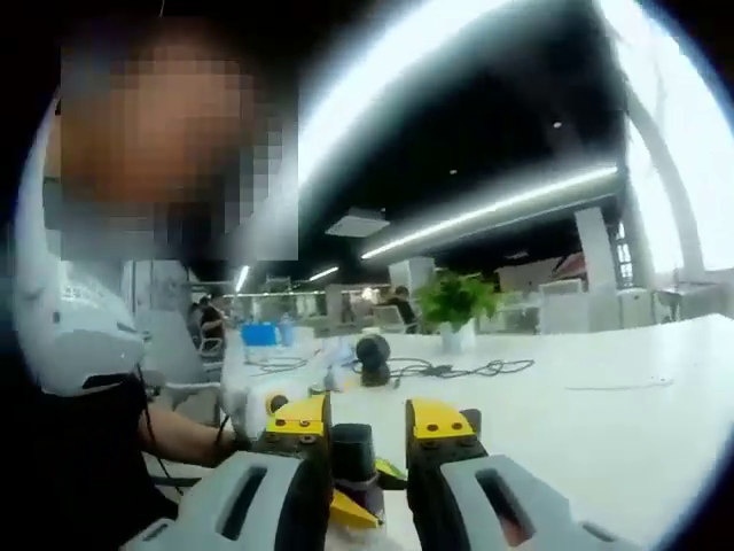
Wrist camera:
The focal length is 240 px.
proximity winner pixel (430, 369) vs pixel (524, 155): pixel (430, 369)
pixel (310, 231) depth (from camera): 445 centimetres
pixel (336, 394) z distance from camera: 55 centimetres
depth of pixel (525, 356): 67 centimetres
